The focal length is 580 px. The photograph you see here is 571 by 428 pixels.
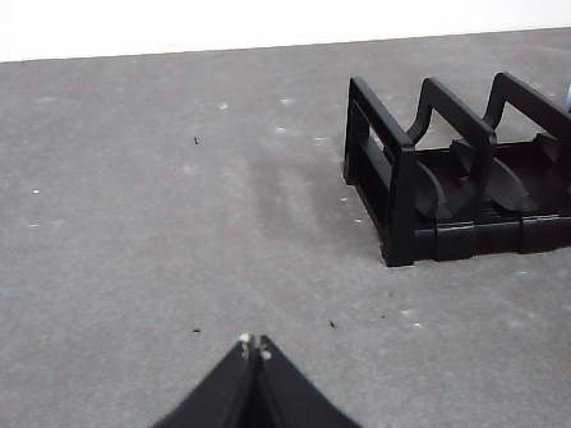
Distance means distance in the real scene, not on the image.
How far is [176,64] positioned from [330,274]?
0.45m

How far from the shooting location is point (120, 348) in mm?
292

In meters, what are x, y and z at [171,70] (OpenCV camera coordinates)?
(-0.133, -0.167, 0.679)

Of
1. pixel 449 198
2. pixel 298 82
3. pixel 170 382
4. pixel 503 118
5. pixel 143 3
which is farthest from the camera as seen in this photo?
pixel 143 3

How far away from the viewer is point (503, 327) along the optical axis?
0.31 m

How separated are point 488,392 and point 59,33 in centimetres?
65.6

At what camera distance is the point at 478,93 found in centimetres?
60.1

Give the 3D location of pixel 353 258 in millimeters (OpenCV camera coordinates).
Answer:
(42, 28, 360)

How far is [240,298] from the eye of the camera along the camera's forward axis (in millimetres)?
327

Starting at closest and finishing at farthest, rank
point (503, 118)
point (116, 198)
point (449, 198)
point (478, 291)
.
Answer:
point (478, 291) → point (449, 198) → point (116, 198) → point (503, 118)

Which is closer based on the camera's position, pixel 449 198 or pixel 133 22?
pixel 449 198

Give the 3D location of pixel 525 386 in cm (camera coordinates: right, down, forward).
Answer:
(11.1, 8.0, 27.3)

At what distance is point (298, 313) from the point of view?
316 mm

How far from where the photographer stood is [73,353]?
28.8 centimetres

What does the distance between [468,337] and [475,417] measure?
0.168 ft

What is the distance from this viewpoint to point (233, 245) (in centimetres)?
37.2

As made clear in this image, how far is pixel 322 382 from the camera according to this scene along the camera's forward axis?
0.28 m

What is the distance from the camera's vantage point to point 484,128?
33.5cm

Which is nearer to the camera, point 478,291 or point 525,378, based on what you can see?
point 525,378

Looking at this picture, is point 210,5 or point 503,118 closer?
point 503,118

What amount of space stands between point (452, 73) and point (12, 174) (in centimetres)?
46.3

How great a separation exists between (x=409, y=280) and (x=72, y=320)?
0.19 m

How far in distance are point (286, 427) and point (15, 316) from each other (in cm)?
27.1
